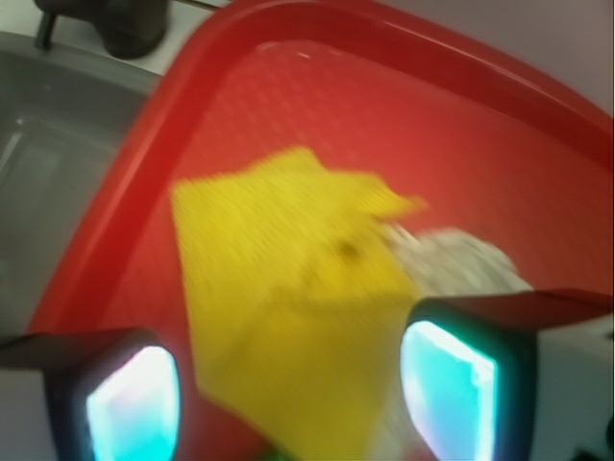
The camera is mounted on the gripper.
Question: Estimate the true distance between the spot at (202, 133) and the spot at (498, 153). Use m.
Answer: The distance is about 0.131 m.

Question: Estimate the true distance between the spot at (280, 375) and the spot at (94, 86). Use m.
Answer: The distance is about 0.161 m.

Question: Estimate the true distance between the spot at (570, 30) and the spot at (255, 147). Use m.
Answer: The distance is about 0.147 m.

Question: which one closer to camera, the spot at (280, 375) or the spot at (202, 133)?
Answer: The spot at (280, 375) is nearer.

Question: I'd like the distance from the camera to the spot at (570, 30). Use m.
Answer: Maybe 0.118 m.

